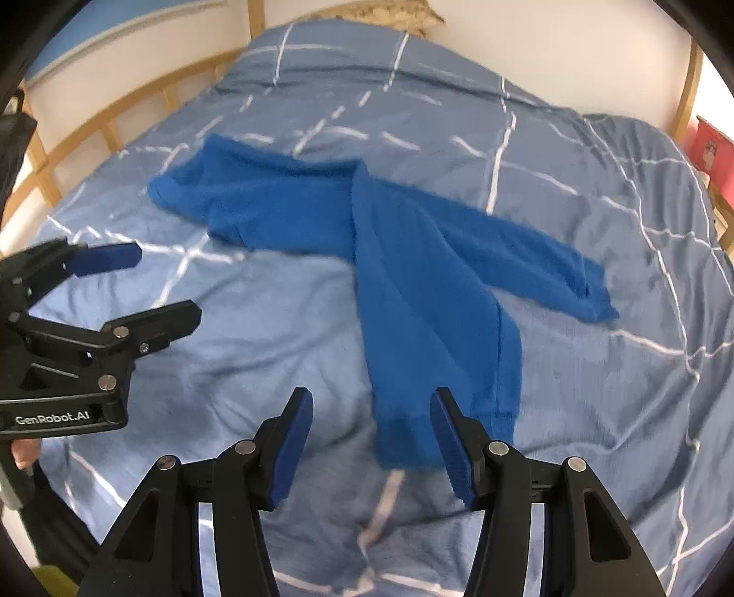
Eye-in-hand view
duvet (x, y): (x=596, y=413)
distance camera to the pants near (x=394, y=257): 24 centimeters
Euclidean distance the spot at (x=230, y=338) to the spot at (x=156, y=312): 13 centimeters
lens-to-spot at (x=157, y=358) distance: 20 centimeters
